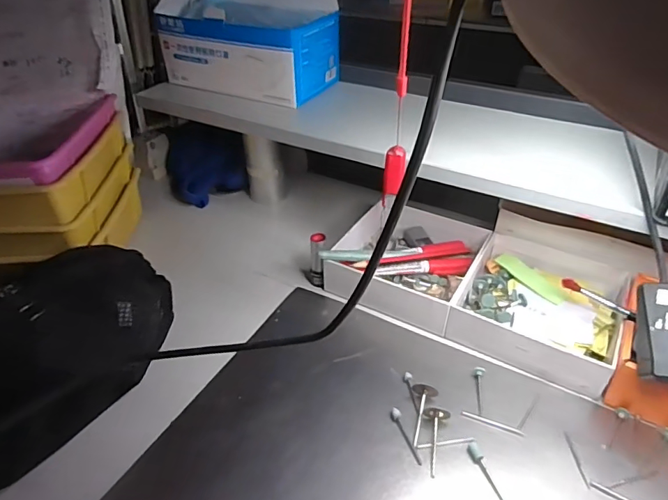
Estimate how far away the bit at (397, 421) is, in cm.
35.1
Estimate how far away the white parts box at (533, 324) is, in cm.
43.2
